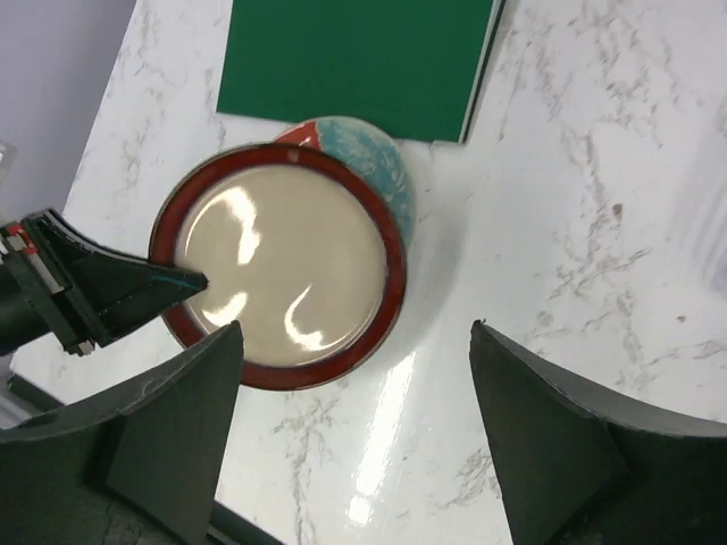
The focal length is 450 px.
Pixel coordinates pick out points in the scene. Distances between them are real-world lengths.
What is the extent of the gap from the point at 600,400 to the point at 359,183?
262 millimetres

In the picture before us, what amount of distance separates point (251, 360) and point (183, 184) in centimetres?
14.9

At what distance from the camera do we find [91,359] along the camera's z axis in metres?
0.57

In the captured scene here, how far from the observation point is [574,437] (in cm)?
7.8

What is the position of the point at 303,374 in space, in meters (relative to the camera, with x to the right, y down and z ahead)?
(-0.047, 0.082, 0.361)

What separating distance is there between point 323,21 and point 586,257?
0.36 m

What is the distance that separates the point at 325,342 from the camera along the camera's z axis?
0.36m

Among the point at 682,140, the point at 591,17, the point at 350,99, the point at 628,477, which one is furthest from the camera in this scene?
the point at 350,99

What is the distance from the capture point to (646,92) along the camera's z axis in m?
0.37

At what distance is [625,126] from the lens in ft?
1.22

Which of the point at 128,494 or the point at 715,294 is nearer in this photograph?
the point at 128,494

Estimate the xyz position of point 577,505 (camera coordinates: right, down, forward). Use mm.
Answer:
(38, 41, 77)

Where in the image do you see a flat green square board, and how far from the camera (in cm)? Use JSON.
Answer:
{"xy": [364, 57], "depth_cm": 46.3}

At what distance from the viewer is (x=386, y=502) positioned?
15.68 inches

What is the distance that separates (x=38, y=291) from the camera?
28.2 centimetres

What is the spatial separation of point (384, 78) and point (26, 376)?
62.7 centimetres

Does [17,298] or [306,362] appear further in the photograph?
[306,362]

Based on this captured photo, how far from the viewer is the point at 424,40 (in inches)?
17.02
